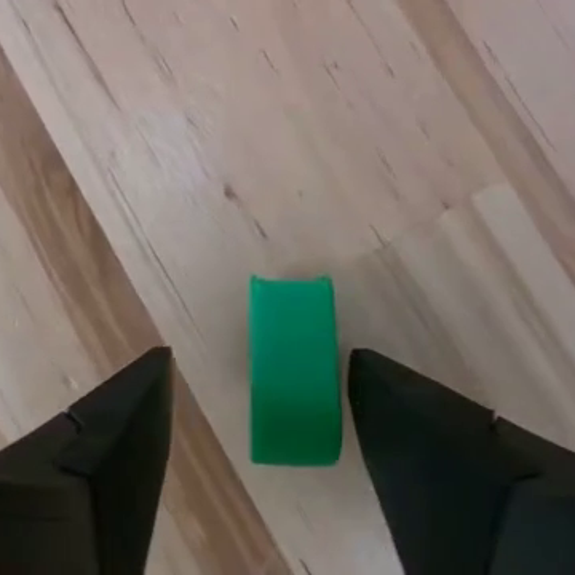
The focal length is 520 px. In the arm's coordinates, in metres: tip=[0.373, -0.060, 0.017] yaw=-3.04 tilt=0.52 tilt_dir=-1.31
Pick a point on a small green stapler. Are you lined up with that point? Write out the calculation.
Small green stapler: at (294, 371)
Going straight down, the gripper lands at: (265, 381)
Offset right in the picture: about 0.006 m
Offset up in the picture: about 0.001 m
Picture right, in the arm's axes = (cos(yaw), sin(yaw)) = (cos(-3.04), sin(-3.04)) = (-0.995, -0.101)
Picture up, in the arm's axes = (-sin(yaw), cos(yaw)) = (0.101, -0.995)
Move = offset right * picture right + offset up * picture up = 0.006 * (-0.995, -0.101) + 0.001 * (0.101, -0.995) = (-0.006, -0.002) m
New position = tip + move = (0.373, -0.060) + (-0.006, -0.002) = (0.367, -0.062) m
Distance to move = sqrt((-0.006)^2 + (-0.002)^2) = 0.006 m
Lined up (within 0.02 m)? 0.006 < 0.02, so yes
